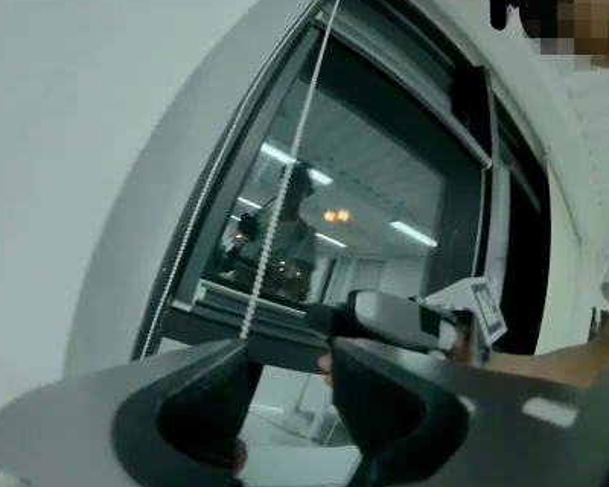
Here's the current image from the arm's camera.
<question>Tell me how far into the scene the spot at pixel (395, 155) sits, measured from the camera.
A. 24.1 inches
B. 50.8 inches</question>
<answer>A. 24.1 inches</answer>
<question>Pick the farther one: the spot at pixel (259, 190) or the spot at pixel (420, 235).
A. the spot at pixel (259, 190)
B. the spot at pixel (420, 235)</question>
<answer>B. the spot at pixel (420, 235)</answer>
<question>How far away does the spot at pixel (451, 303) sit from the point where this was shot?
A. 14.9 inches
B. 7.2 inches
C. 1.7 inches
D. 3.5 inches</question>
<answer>B. 7.2 inches</answer>
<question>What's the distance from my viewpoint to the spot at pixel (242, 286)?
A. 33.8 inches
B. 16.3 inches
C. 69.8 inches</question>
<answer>B. 16.3 inches</answer>
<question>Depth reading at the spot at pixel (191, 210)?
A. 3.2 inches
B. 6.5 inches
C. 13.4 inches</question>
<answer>C. 13.4 inches</answer>
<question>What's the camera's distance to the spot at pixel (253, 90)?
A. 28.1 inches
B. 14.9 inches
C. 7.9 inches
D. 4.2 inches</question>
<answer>B. 14.9 inches</answer>
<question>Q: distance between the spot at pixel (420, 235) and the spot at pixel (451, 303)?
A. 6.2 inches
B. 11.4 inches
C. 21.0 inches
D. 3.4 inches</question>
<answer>C. 21.0 inches</answer>
